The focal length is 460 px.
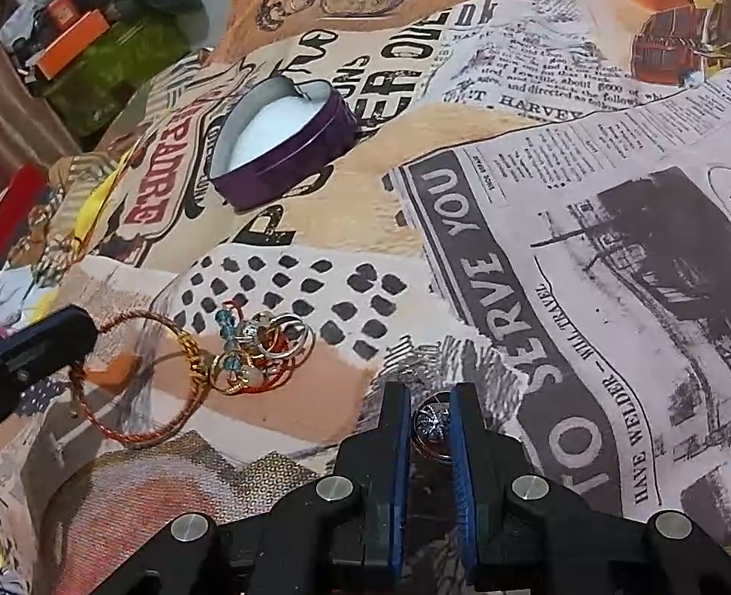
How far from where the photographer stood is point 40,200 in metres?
0.961

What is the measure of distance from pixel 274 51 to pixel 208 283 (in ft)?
1.216

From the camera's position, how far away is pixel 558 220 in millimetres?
196

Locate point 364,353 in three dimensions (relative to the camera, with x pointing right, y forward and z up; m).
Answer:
(0.000, 0.169, -0.020)

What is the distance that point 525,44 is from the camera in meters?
0.292

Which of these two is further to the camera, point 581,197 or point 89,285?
point 89,285

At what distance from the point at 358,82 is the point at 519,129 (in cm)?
15.3

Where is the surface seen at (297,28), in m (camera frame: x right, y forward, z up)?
(-0.093, 0.507, 0.332)

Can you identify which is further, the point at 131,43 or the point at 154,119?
the point at 131,43

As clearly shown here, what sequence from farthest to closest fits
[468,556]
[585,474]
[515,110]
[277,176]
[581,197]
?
[277,176] > [515,110] > [581,197] > [585,474] > [468,556]

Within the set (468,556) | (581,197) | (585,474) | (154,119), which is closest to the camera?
(468,556)

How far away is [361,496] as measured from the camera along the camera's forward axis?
0.080 meters

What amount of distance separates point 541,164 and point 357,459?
0.183 m

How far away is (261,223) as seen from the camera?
0.786ft

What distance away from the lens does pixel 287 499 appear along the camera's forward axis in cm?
7.8

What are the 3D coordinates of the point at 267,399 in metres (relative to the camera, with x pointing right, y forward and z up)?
(-0.037, 0.167, -0.037)

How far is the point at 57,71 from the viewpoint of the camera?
3.942 feet

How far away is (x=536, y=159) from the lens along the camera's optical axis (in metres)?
0.217

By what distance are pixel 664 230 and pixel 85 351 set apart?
25.8 centimetres

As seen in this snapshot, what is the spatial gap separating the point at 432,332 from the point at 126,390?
0.480 feet

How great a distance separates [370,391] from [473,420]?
59mm

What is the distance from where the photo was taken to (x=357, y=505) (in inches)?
3.07
